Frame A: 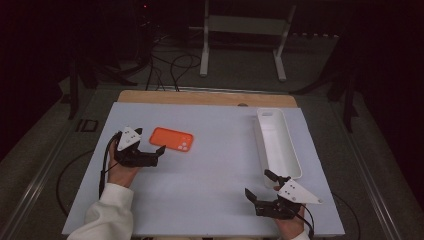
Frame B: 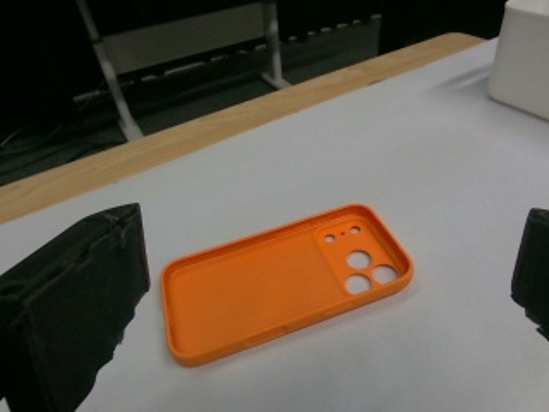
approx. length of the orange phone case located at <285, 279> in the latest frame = 0.16 metres
